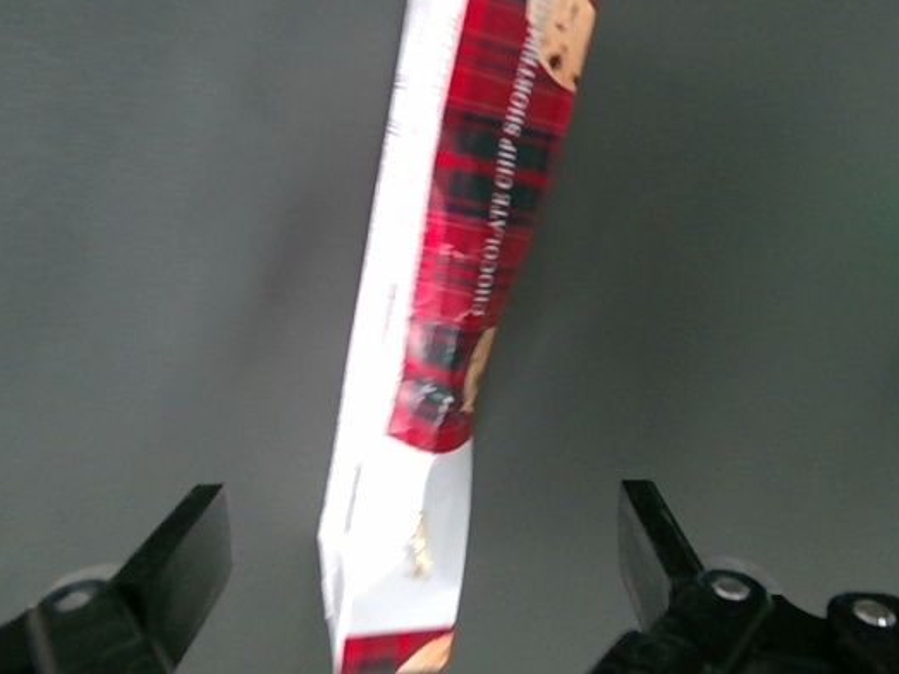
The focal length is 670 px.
Identify whether the box at pixel x=464, y=263 is left or right of the gripper in the image.
1. right
2. left
1
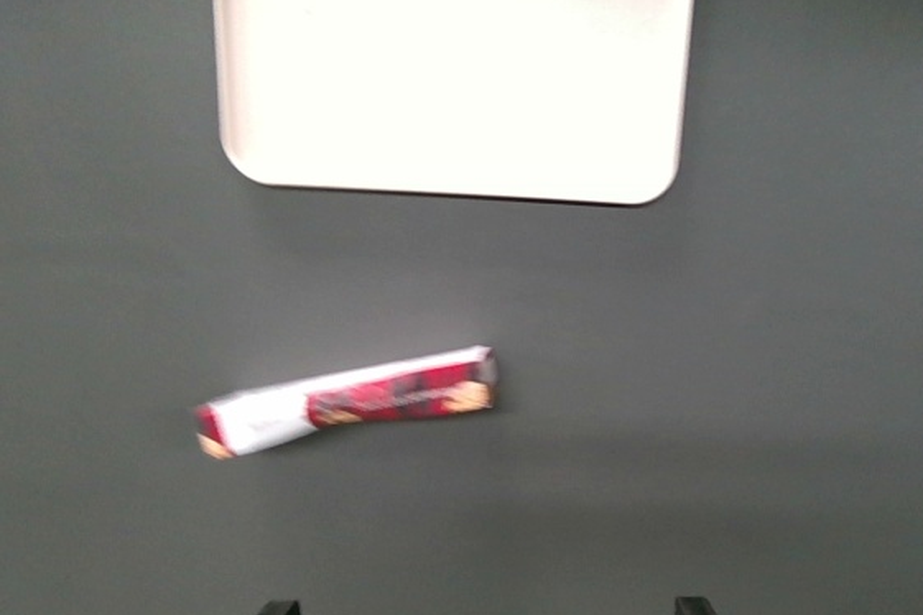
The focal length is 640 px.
Identify whether the tray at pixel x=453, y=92 is left or right of the gripper in the image.
1. left
2. right
1
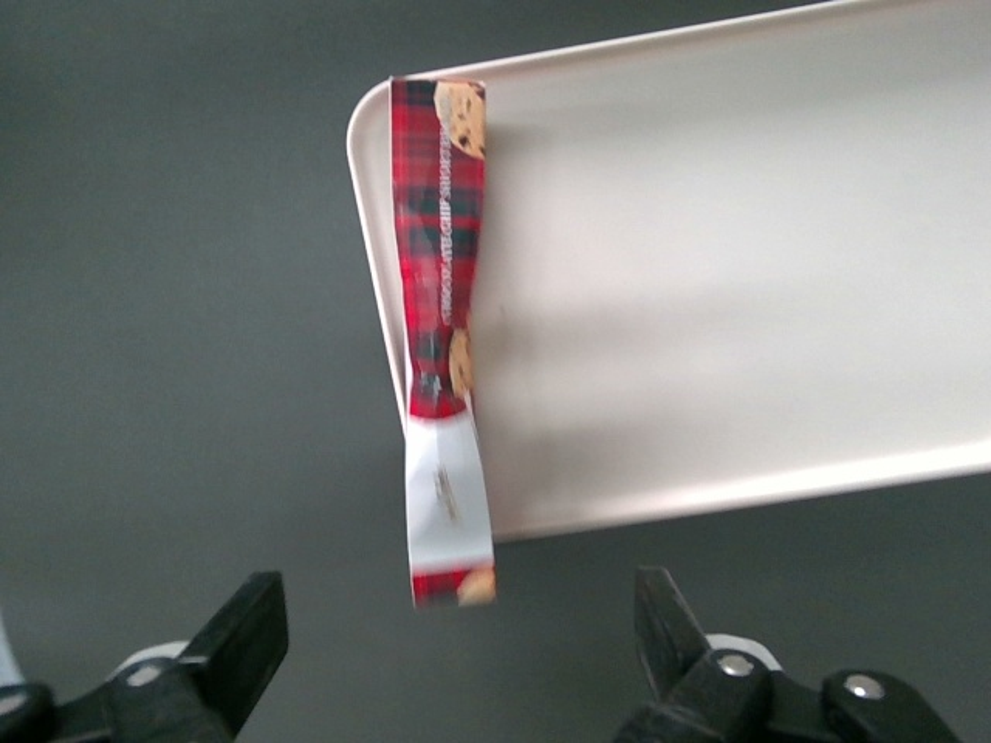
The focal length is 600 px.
Identify whether the red cookie box at pixel x=440, y=318 is left or right of the gripper in the image.
1. right
2. left
2
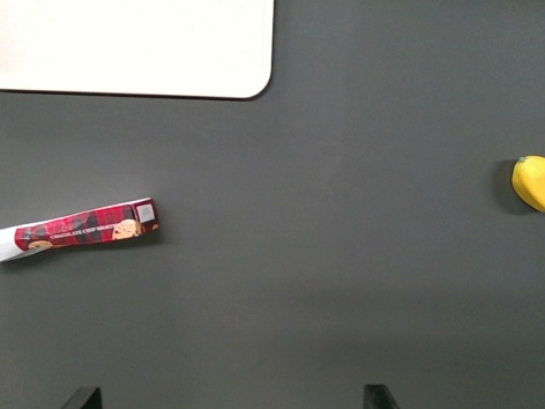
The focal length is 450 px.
Identify whether the box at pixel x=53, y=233 is left or right of the gripper in the image.
1. left
2. right
1
